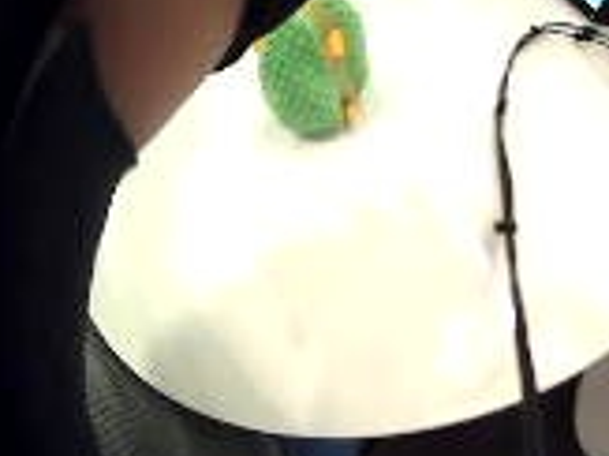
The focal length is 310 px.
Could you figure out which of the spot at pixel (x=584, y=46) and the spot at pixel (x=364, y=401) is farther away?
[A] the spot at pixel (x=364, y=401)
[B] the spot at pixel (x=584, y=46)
[B] the spot at pixel (x=584, y=46)
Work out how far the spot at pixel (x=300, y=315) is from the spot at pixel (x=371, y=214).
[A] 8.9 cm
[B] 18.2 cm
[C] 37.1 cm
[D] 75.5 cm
[A] 8.9 cm
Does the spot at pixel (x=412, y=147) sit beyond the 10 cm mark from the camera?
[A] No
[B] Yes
[B] Yes
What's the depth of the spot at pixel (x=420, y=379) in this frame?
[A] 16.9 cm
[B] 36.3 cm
[A] 16.9 cm
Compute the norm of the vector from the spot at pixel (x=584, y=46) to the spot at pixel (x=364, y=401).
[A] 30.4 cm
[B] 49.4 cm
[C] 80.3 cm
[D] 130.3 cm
[B] 49.4 cm
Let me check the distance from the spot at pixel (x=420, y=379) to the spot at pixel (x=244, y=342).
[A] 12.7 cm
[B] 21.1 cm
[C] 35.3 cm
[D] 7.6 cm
[A] 12.7 cm
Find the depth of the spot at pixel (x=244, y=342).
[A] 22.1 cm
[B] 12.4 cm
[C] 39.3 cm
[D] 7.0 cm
[A] 22.1 cm
